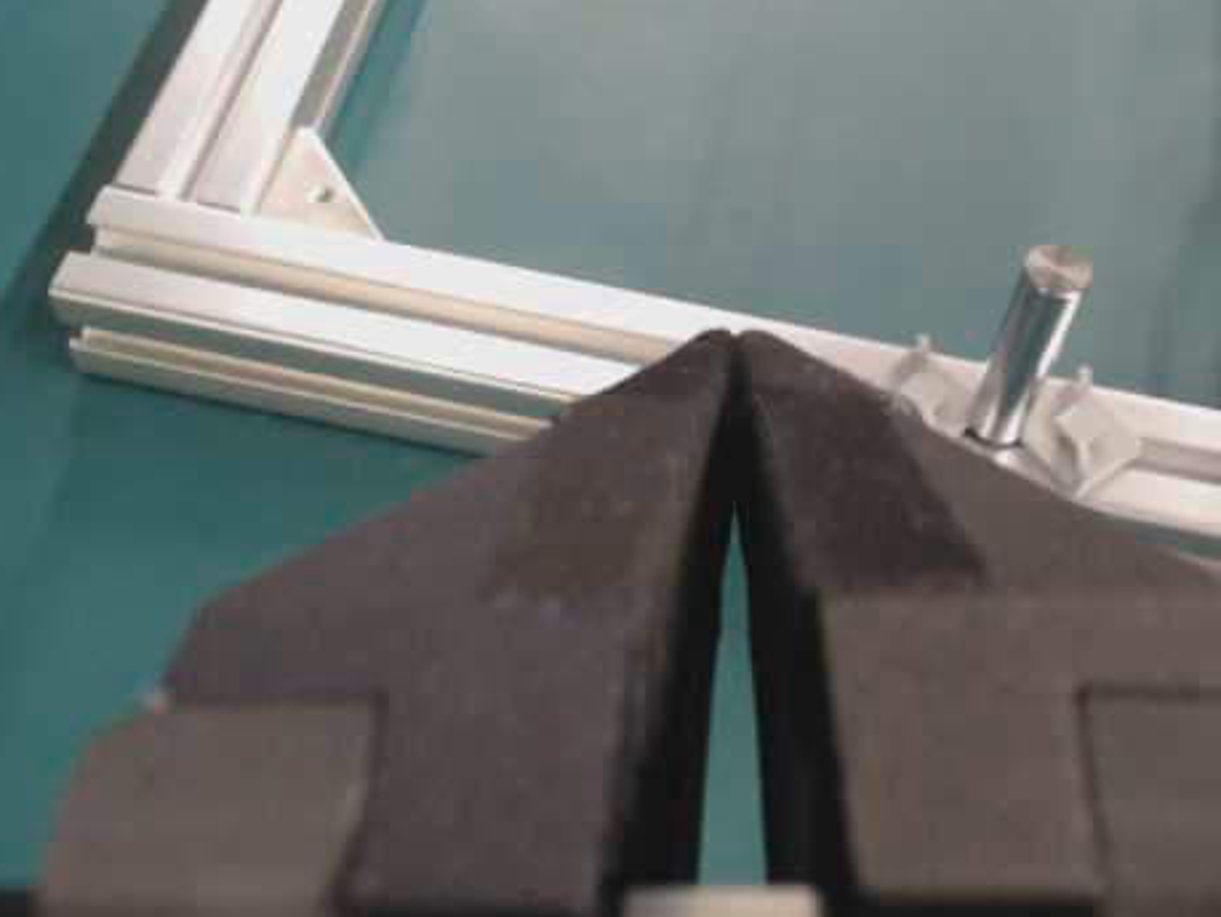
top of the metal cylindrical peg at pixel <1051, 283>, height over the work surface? around 7.9 cm
